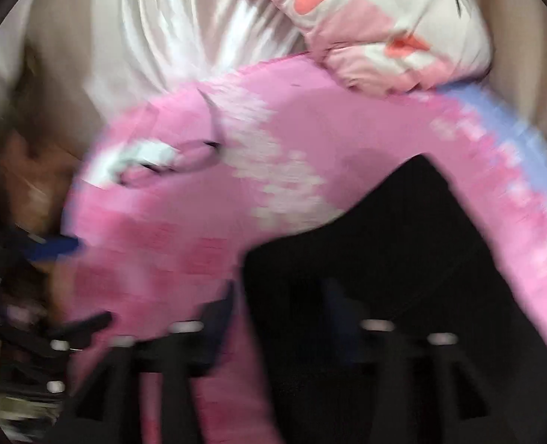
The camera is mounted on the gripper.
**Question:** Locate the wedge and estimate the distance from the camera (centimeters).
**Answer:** no wedge in this image

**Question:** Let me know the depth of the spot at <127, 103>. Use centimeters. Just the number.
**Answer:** 23.6

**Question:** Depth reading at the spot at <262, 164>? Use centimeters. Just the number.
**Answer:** 14.0

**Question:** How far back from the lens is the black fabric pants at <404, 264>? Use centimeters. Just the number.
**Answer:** 9.9

